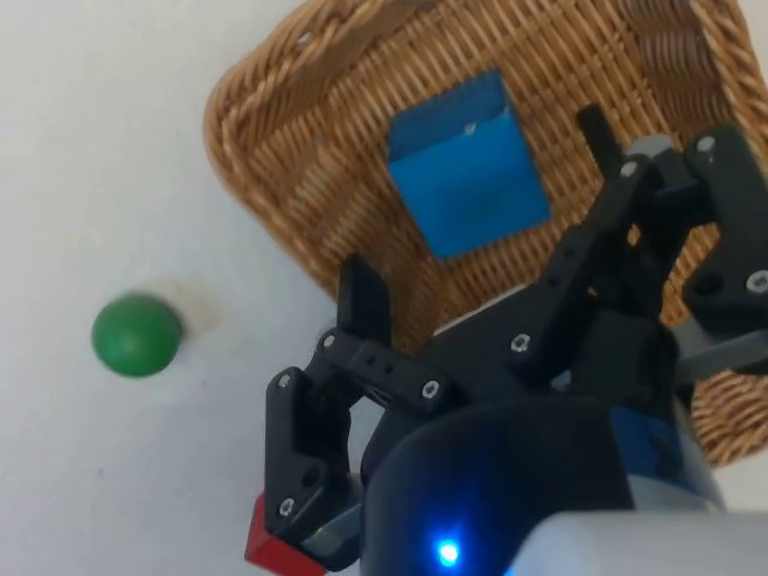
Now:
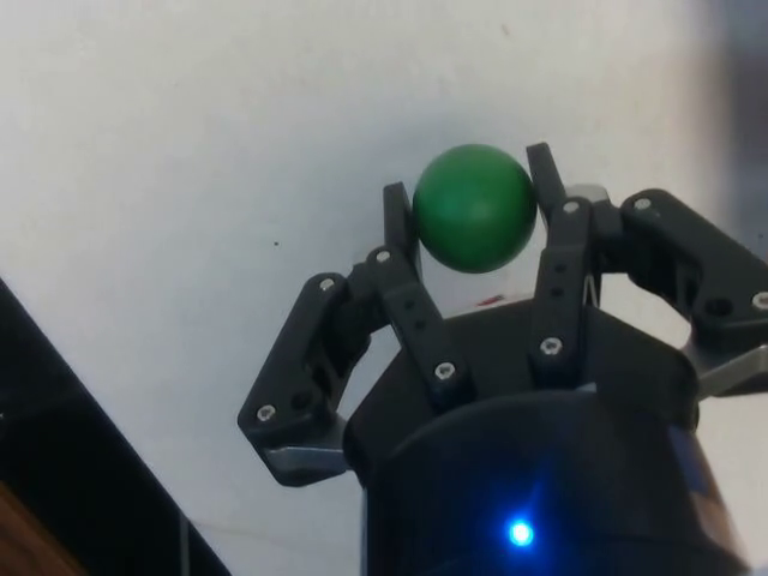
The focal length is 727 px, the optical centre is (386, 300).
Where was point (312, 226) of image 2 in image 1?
[119, 453]
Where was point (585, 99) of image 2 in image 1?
[266, 317]
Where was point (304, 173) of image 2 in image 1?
[91, 420]
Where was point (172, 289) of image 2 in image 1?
[40, 525]
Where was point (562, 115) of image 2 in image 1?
[257, 332]
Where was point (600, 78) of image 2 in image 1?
[269, 301]
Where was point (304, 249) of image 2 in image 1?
[122, 471]
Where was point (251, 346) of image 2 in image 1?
[124, 550]
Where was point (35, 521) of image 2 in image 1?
out of view
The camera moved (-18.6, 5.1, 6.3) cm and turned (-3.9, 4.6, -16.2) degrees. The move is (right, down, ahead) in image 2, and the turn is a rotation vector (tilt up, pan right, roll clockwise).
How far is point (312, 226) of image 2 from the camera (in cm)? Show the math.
In image 1: (119, 453)
Lens distortion: small
Without the rotation = (119, 453) rotated by (3.9, -4.6, 16.2) degrees = (27, 316)
Disparity in x = 27 - 312 = -285 px
Pixels from centre = 27 - 386 = -359 px
Depth = (focal length * move right - pixels from centre * move ahead) / disparity = (727 * (-18.6) - (-359) * 6.3) / (-285) = (-13522.2 - (-2261.7)) / (-285) = -11260.5 / (-285) = 39.5 cm
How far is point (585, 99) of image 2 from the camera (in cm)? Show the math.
In image 1: (266, 317)
Lens distortion: small
Without the rotation = (266, 317) rotated by (3.9, -4.6, 16.2) degrees = (213, 225)
Disparity in x = 213 - 585 = -372 px
Pixels from centre = 213 - 386 = -173 px
Depth = (focal length * move right - pixels from centre * move ahead) / disparity = (727 * (-18.6) - (-173) * 6.3) / (-372) = (-13522.2 - (-1089.9)) / (-372) = -12432.3 / (-372) = 33.4 cm
